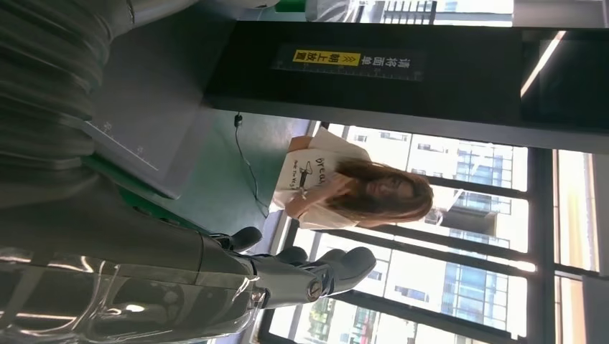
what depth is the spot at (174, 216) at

about 45.0 cm

